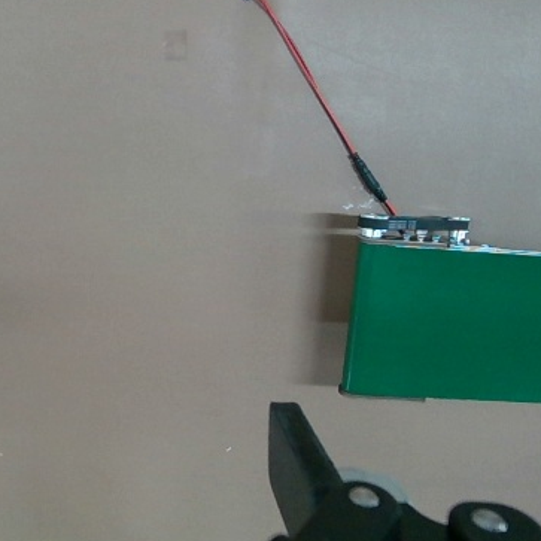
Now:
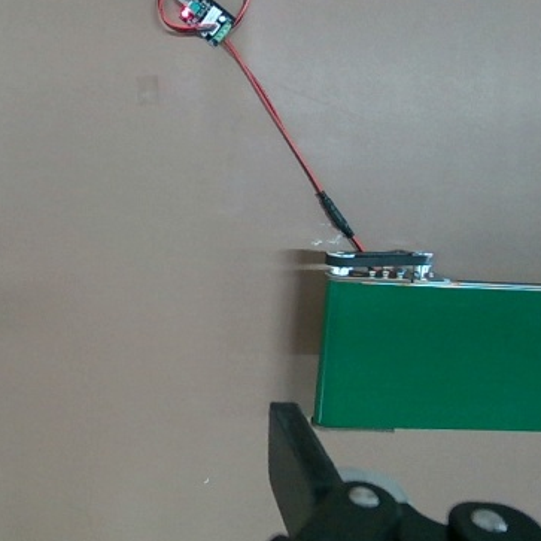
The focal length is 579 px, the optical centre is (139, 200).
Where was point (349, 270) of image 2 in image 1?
[382, 232]
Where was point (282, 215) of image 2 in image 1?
[312, 177]
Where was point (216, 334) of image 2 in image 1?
[242, 299]
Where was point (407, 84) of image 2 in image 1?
[447, 42]
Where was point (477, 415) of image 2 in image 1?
[513, 386]
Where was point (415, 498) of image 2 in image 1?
[442, 472]
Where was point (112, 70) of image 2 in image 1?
[140, 24]
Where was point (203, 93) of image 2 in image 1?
[233, 49]
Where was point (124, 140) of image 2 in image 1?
[151, 97]
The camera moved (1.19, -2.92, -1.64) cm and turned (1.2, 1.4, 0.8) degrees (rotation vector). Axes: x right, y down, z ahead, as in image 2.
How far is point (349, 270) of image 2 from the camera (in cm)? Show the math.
In image 1: (382, 232)
Lens distortion: small
Without the rotation = (382, 232) rotated by (-1.2, -1.4, -0.8) degrees = (366, 241)
Parallax in y = 241 - 270 = -29 px
Pixels from centre = 241 - 200 = 41 px
Depth = (focal length * move down - pixels from centre * move ahead) / parallax = (579 * (-2.92) - 41 * (-1.64)) / (-29) = (-1690.68 - (-67.24)) / (-29) = -1623.44 / (-29) = 56.0 cm
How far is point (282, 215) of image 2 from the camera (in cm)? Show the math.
In image 1: (312, 177)
Lens distortion: small
Without the rotation = (312, 177) rotated by (-1.2, -1.4, -0.8) degrees = (296, 187)
Parallax in y = 187 - 215 = -28 px
Pixels from centre = 187 - 200 = -13 px
Depth = (focal length * move down - pixels from centre * move ahead) / parallax = (579 * (-2.92) - (-13) * (-1.64)) / (-28) = (-1690.68 - 21.32) / (-28) = -1712 / (-28) = 61.1 cm
